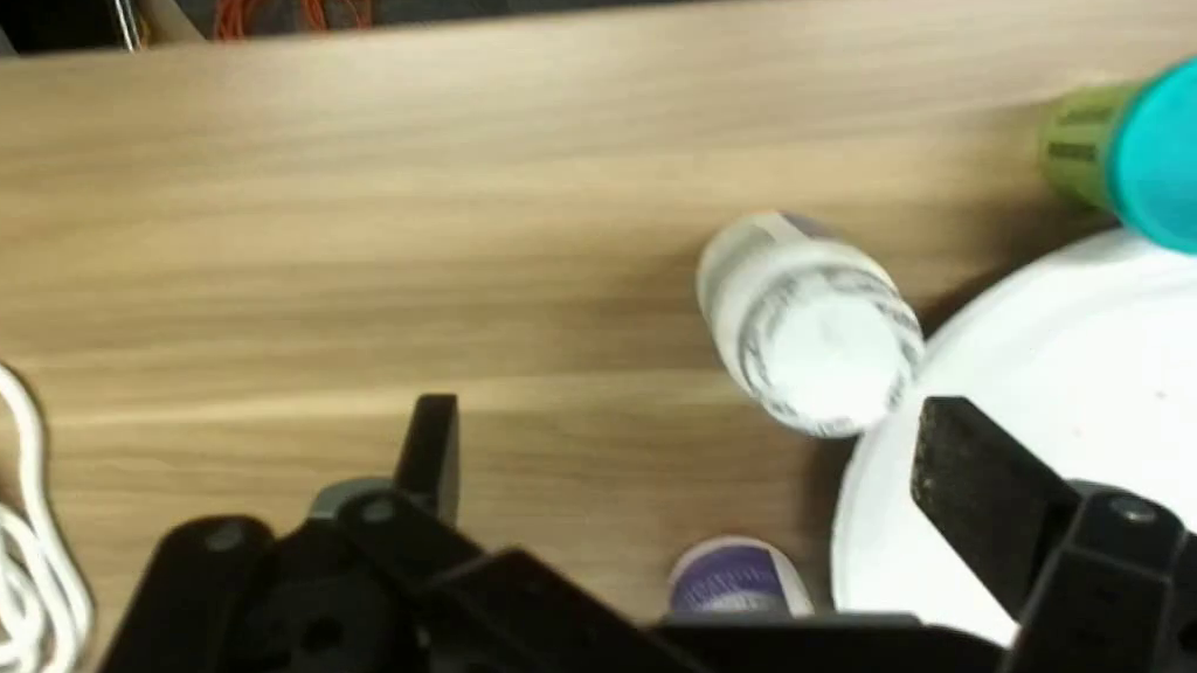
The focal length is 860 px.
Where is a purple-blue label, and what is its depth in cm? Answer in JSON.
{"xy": [730, 580], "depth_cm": 27.7}
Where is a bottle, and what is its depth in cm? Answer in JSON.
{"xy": [813, 323], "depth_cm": 19.3}
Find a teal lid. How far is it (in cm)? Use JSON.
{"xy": [1192, 147], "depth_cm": 20.8}
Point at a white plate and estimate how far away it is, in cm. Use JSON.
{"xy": [1109, 352], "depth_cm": 26.6}
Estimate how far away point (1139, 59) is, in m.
0.250
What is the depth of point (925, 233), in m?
0.268
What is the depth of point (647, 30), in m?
0.261
